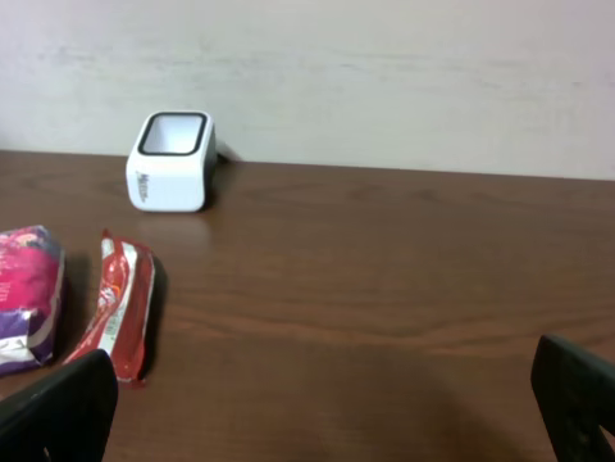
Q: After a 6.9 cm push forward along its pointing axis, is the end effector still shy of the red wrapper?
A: yes
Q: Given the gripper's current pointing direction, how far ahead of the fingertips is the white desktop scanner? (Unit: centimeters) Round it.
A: 39
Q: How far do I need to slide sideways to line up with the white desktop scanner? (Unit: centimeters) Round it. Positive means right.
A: -16
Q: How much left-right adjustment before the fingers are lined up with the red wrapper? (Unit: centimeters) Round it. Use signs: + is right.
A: -14
